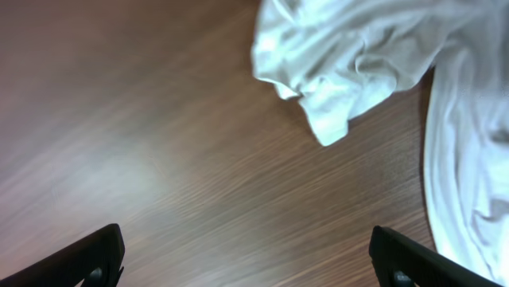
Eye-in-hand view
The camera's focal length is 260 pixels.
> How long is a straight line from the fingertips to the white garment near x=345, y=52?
It measures 16.9 cm.
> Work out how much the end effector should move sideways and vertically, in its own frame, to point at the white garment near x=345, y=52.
Shift 7.3 cm right and 5.2 cm up.
